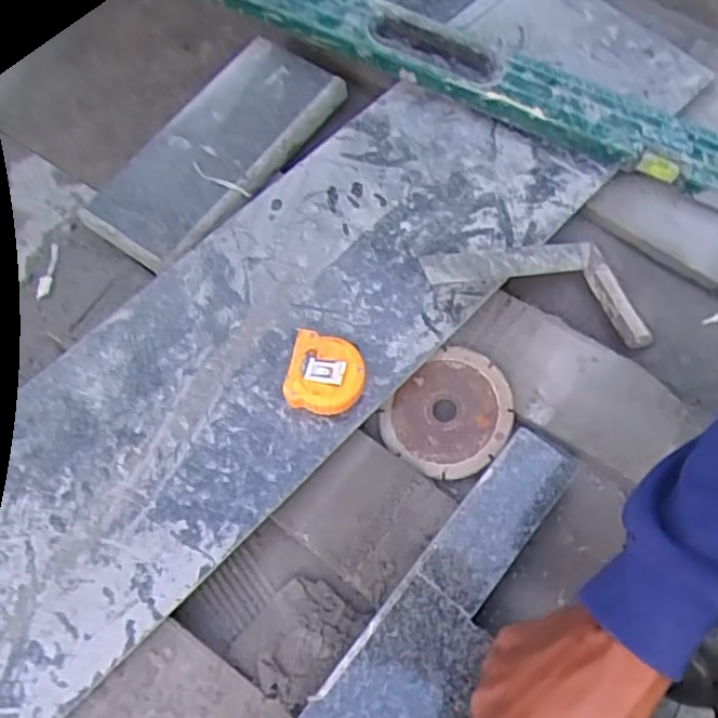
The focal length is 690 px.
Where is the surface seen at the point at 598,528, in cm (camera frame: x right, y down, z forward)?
(19.0, 13.4, 54.9)

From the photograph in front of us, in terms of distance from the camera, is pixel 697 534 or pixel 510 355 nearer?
pixel 697 534

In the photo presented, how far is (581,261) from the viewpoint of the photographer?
0.607 metres

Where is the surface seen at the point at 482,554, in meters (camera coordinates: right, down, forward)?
(0.088, 0.139, 0.495)

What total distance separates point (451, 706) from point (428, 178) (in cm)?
41.7

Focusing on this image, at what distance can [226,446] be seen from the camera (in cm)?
52.3

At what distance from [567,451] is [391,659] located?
206mm

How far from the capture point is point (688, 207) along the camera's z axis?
61.6 cm

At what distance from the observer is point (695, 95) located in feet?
2.194

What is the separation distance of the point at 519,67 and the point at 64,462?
1.669 ft

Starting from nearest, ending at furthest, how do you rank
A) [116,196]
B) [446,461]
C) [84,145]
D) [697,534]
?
[697,534]
[446,461]
[116,196]
[84,145]

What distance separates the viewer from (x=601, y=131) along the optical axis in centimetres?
61.1

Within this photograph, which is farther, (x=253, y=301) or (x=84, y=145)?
(x=84, y=145)

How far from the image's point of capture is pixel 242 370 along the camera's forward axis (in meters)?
0.545

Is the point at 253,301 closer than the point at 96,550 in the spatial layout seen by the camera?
No

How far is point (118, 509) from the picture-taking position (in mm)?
505

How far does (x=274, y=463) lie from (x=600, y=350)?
283mm

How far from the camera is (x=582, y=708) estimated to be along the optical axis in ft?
1.142

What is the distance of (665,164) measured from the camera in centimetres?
61.4

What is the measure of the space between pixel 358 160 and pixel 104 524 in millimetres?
366

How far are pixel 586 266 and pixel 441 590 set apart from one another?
1.005 ft

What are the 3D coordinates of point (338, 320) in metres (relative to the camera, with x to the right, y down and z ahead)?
(-0.016, -0.031, 0.562)

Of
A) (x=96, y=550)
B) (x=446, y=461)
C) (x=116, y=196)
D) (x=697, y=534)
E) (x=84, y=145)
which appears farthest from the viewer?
(x=84, y=145)
